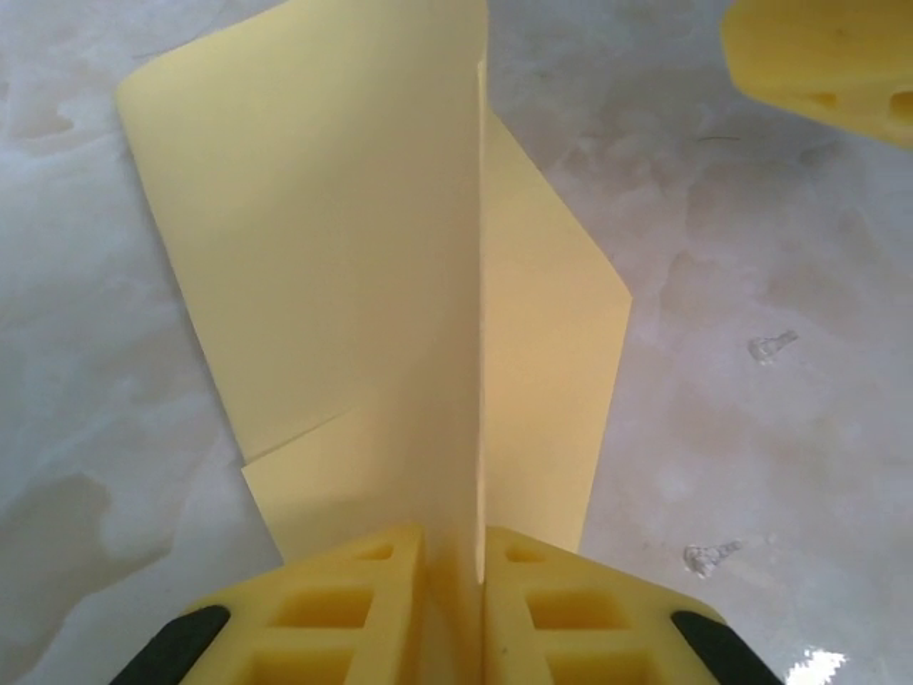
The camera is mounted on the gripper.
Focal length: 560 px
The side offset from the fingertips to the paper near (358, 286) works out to 0.8 in left.
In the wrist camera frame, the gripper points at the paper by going up.
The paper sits 5.1 in from the camera.
